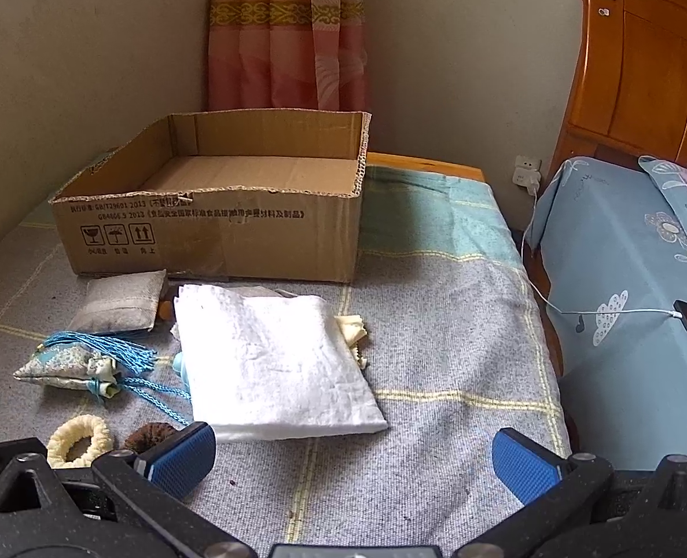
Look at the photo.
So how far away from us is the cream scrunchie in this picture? The camera's distance to the cream scrunchie comes out to 21.3 cm.
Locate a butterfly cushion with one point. I can't see the butterfly cushion here.
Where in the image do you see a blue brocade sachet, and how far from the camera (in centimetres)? (x=66, y=369), 22.9 cm
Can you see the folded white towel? Yep
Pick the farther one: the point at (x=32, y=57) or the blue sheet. Comparing how far the point at (x=32, y=57) and the blue sheet are from the camera, the farther is the blue sheet.
